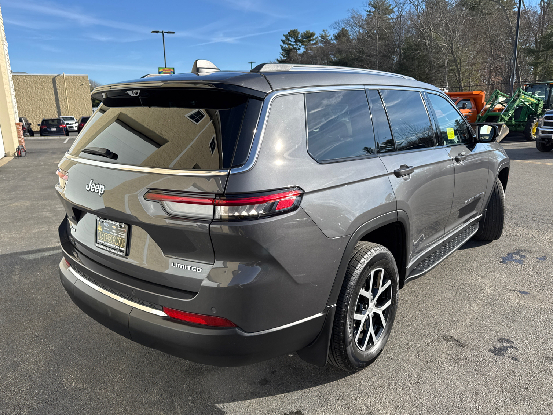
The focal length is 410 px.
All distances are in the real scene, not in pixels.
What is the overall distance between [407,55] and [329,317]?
49.4 metres

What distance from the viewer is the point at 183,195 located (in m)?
1.93

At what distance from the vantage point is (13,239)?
218 inches

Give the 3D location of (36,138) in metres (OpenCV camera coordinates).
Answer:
(-19.68, -5.69, 33.74)

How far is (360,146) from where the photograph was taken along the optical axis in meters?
2.63

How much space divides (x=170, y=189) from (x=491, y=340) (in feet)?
8.37

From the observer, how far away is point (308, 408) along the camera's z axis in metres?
2.38

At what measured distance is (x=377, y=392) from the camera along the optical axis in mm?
2509

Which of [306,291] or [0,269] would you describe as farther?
[0,269]

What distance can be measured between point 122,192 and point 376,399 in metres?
1.87

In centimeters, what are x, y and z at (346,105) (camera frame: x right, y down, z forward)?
(45, -65, 263)

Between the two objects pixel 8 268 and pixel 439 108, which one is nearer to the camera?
pixel 439 108

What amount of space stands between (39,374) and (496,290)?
12.4 feet

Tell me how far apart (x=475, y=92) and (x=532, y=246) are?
1765cm

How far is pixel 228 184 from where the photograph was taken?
188 cm

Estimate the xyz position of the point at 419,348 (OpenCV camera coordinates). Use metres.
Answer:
(1.02, 1.00, 2.94)

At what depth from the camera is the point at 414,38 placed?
1811 inches

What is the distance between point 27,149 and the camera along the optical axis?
2098cm

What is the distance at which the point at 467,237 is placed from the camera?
4.26m

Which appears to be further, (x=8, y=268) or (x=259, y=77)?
(x=8, y=268)

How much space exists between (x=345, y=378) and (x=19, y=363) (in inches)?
86.9

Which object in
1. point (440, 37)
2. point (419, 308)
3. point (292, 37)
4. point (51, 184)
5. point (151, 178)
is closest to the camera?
point (151, 178)

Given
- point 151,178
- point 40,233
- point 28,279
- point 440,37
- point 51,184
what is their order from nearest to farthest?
point 151,178 < point 28,279 < point 40,233 < point 51,184 < point 440,37
